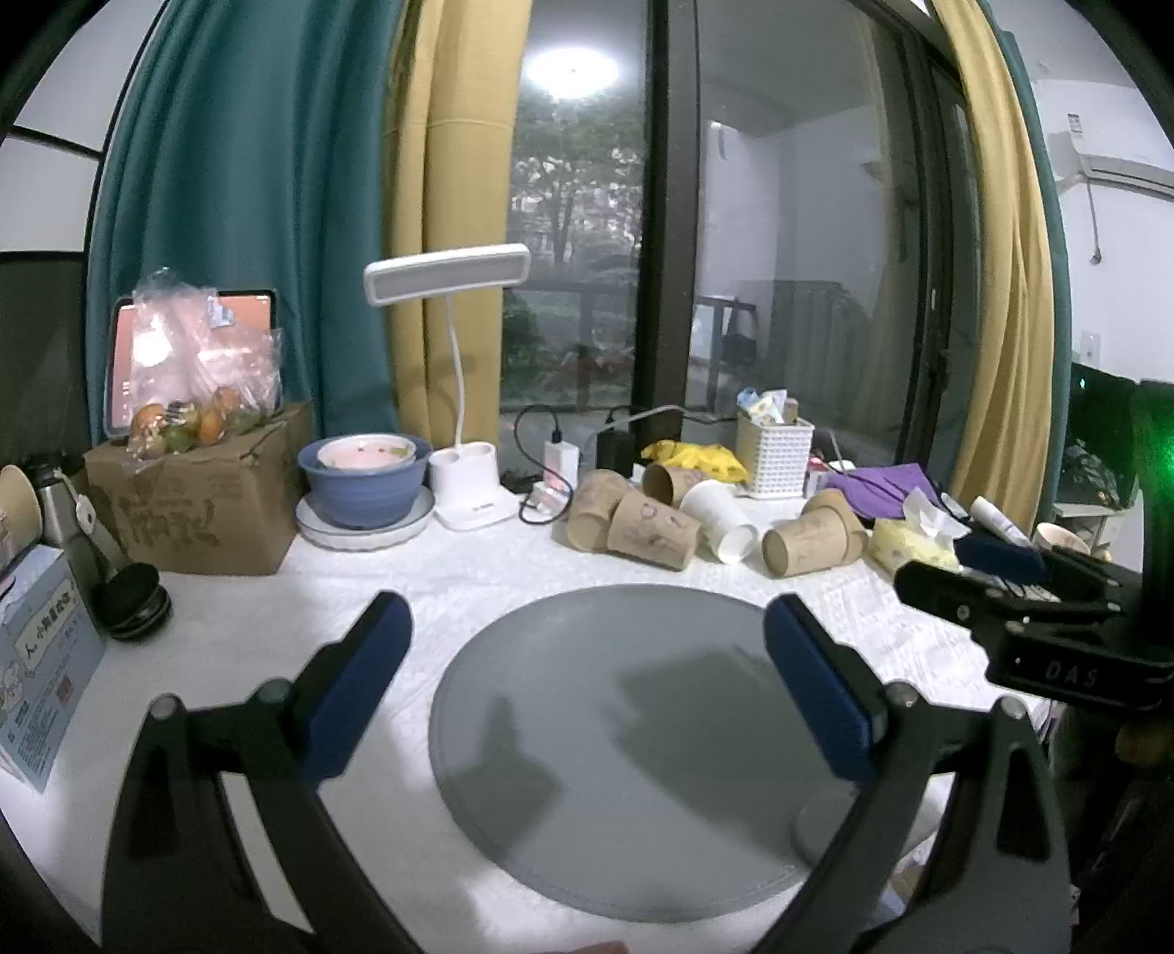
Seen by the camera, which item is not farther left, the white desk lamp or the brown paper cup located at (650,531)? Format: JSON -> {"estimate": "the brown paper cup"}
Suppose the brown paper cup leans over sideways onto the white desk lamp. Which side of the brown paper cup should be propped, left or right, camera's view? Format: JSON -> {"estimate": "left"}
